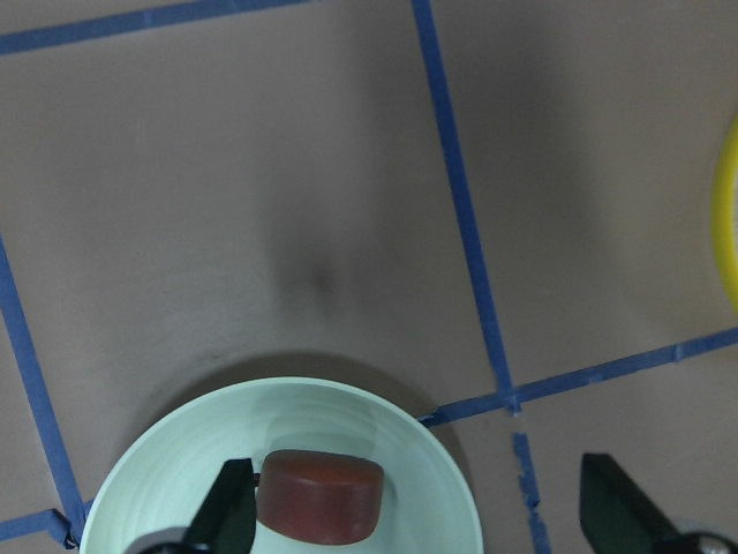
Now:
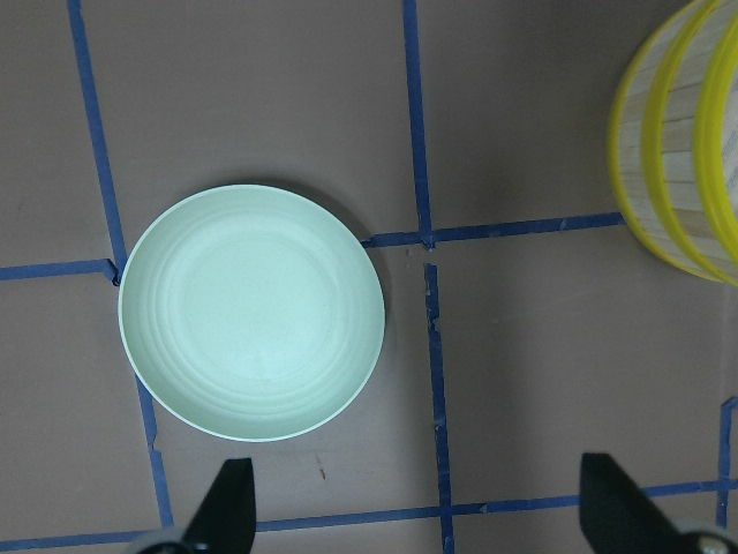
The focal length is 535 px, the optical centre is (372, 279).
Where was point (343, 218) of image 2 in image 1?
[392, 393]
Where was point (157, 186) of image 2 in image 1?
[118, 392]
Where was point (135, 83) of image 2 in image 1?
[71, 251]
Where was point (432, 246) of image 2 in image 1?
[517, 409]
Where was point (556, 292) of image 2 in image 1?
[682, 440]
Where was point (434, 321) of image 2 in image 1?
[535, 509]
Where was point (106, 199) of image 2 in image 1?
[42, 422]
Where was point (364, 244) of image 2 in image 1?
[427, 422]
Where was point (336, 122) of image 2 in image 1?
[367, 265]
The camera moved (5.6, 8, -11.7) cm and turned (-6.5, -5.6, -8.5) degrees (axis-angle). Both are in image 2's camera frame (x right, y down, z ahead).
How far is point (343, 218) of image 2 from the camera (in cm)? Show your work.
Same point in image 1: (392, 393)
Lens distortion: small
Corrected for the turn = (392, 393) rotated by (6.5, 5.6, 8.5) degrees = (431, 337)
Shift in y = 337 - 218 = 119 px
Pixels from centre = 337 - 279 = 58 px
Depth = (focal length · move down - pixels from centre · move ahead) / shift = (535 · 8 - 58 · (-11.7)) / 119 = (4280 - (-678.6)) / 119 = 4958.6 / 119 = 41.7 cm
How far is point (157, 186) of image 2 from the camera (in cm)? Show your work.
Same point in image 1: (118, 392)
Lens distortion: small
Corrected for the turn = (118, 392) rotated by (6.5, 5.6, 8.5) degrees = (174, 294)
Shift in y = 294 - 186 = 108 px
Pixels from centre = 294 - 279 = 15 px
Depth = (focal length · move down - pixels from centre · move ahead) / shift = (535 · 8 - 15 · (-11.7)) / 108 = (4280 - (-175.5)) / 108 = 4455.5 / 108 = 41.3 cm
